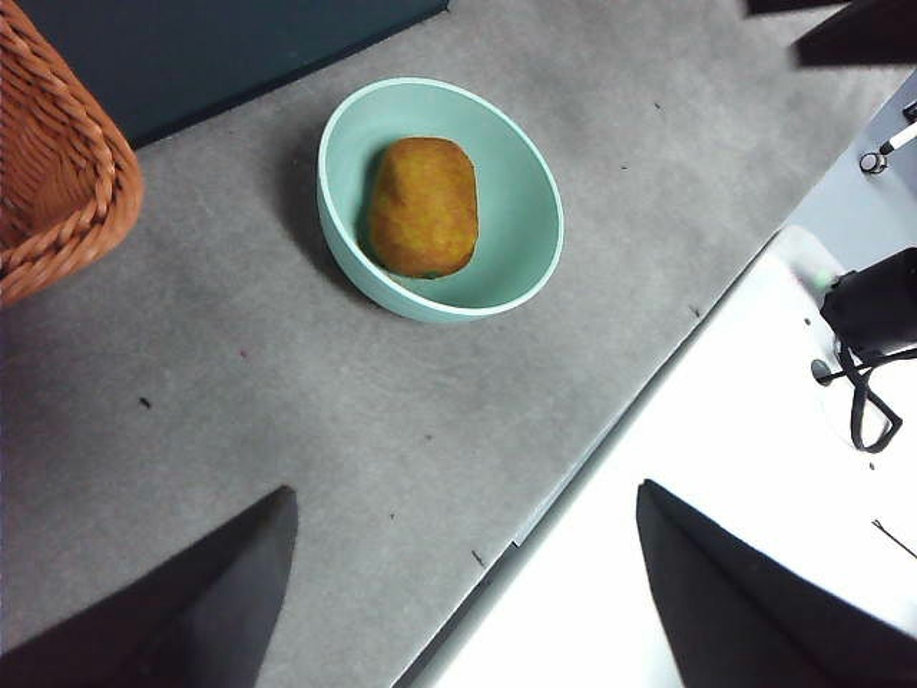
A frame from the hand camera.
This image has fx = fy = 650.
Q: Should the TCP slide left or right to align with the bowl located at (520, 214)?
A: right
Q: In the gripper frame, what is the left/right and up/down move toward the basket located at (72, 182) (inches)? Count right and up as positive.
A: (-5.6, 1.7)
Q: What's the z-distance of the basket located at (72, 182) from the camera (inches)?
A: 9.1
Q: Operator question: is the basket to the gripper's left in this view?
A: yes
